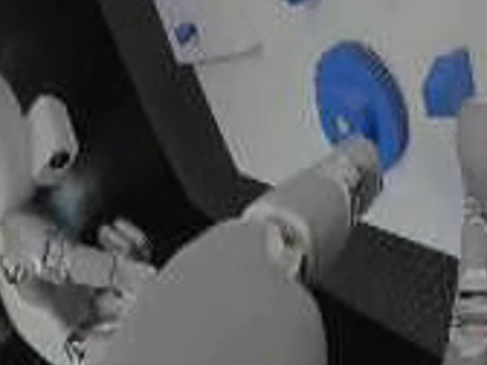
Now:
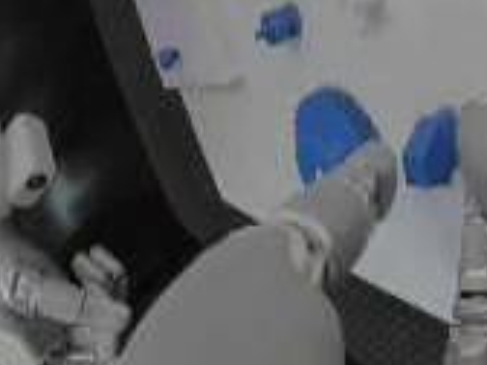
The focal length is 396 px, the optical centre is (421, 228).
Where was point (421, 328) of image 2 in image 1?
[439, 269]
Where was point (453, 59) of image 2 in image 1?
[465, 2]
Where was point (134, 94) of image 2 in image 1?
[142, 77]
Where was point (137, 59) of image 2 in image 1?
[150, 39]
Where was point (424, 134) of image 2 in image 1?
[441, 70]
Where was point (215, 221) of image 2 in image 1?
[227, 194]
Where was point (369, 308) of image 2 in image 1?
[386, 256]
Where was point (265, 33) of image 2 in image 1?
out of view
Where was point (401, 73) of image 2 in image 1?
[416, 20]
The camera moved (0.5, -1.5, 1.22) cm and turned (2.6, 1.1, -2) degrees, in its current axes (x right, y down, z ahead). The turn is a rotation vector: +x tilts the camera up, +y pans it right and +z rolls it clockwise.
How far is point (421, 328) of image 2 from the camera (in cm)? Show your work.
Same point in image 1: (439, 269)
Lens distortion: too large to triangulate
Estimated depth ≈ 23.6 cm
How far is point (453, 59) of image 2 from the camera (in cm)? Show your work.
Same point in image 1: (465, 2)
Lens distortion: too large to triangulate
Estimated depth ≈ 13.2 cm
